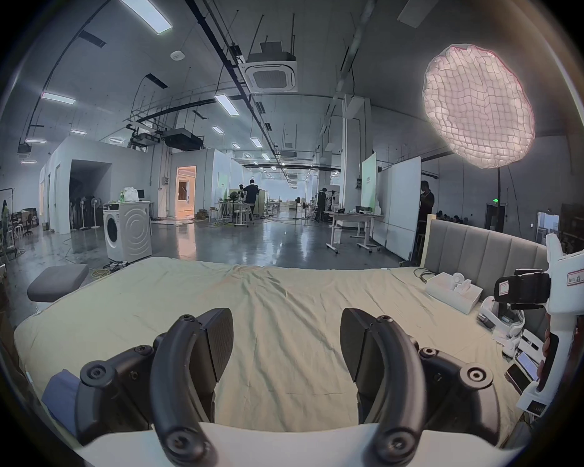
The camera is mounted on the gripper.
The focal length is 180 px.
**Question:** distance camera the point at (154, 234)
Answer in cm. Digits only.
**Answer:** 375.3

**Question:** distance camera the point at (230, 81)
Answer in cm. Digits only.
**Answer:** 320.9

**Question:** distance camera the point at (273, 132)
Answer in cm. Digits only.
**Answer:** 697.9

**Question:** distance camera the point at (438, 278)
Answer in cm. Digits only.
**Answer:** 71.0

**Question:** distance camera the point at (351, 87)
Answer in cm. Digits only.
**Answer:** 404.4

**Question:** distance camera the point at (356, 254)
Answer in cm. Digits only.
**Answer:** 316.2

